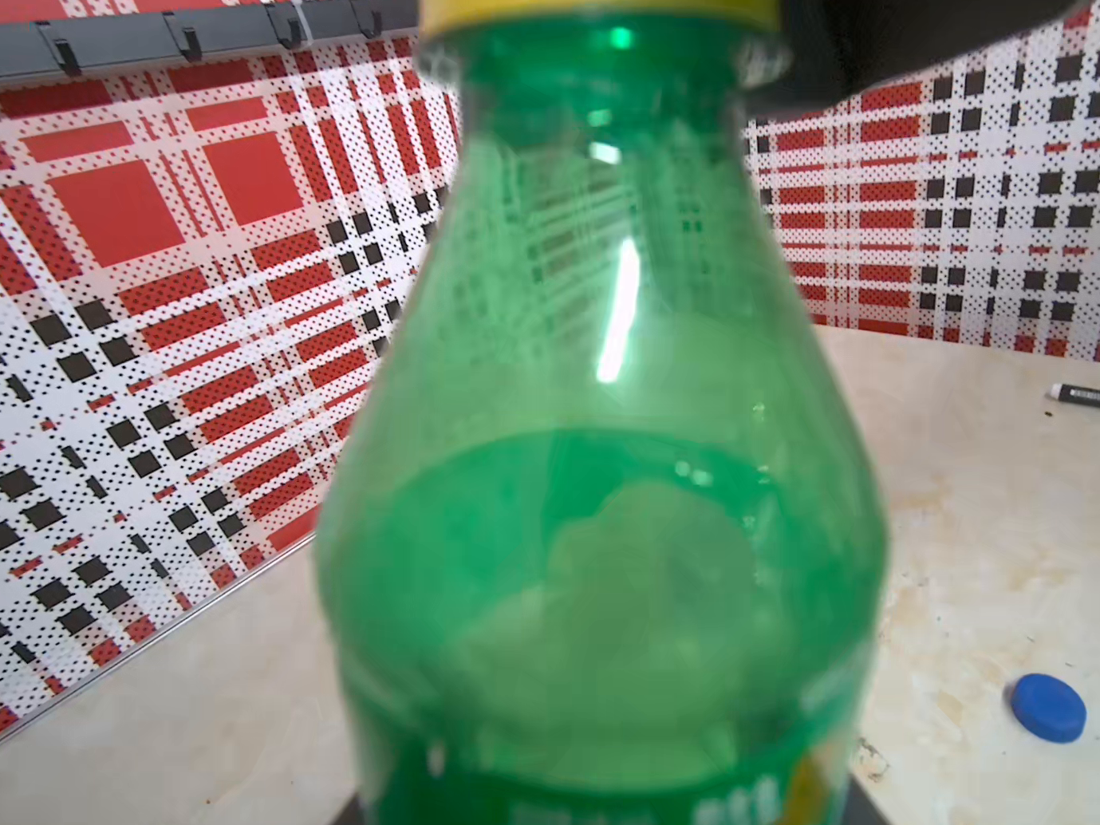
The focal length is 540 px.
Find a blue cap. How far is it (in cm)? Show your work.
Location: (1046, 704)
Opposite edges: (1035, 735), (1062, 681)
Span in the image = √((1062 - 1035)² + (735 - 681)²) = 60 px
Physical span ≈ 3.4 cm
Distance from the camera = focal length × physical span / span in the image = 540 × 3.4 / 60 = 30.6 cm
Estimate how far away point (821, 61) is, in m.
0.12
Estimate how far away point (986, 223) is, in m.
0.64
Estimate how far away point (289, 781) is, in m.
0.37
